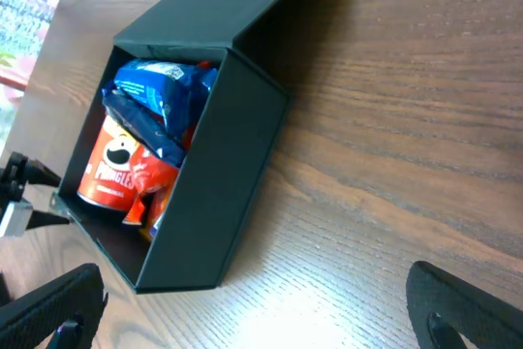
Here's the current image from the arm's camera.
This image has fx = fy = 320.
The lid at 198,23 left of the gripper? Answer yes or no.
yes
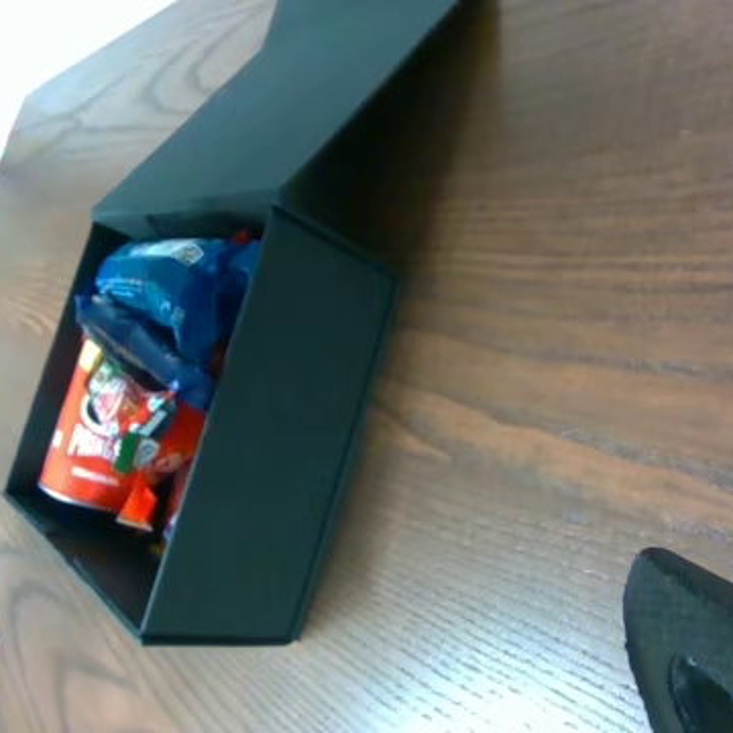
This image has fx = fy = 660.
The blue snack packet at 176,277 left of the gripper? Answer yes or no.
yes
